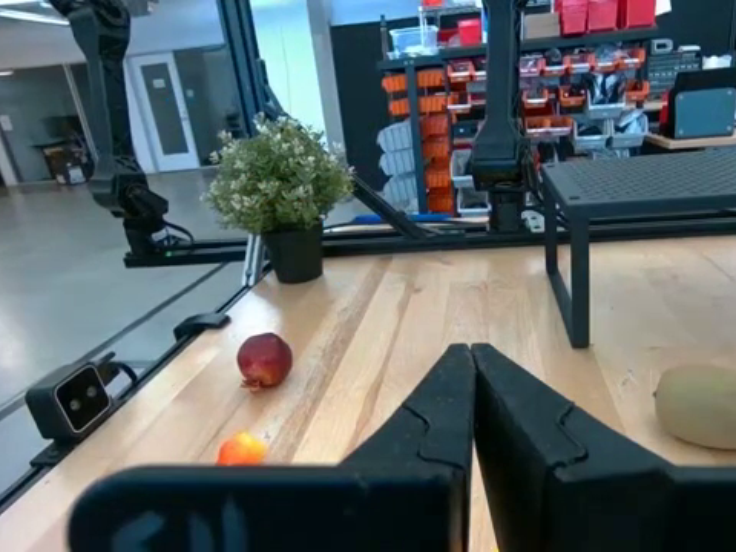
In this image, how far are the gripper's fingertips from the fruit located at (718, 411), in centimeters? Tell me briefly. 27.4 centimetres, roughly.
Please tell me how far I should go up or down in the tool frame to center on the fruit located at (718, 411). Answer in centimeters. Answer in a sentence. Move 13.1 centimetres down.
